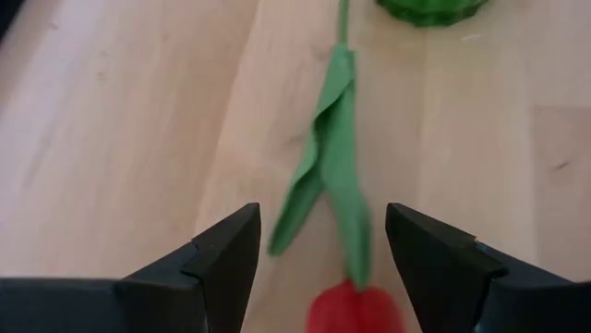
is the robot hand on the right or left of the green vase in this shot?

left

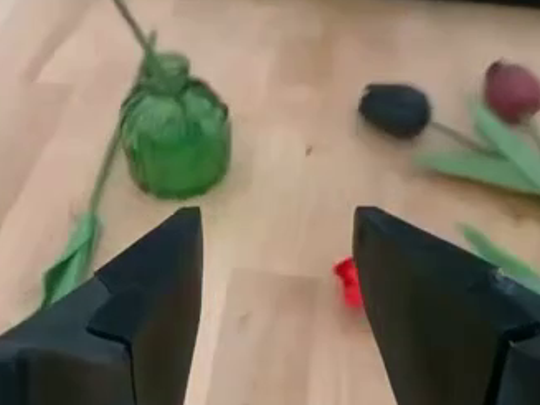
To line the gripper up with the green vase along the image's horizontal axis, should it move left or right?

left

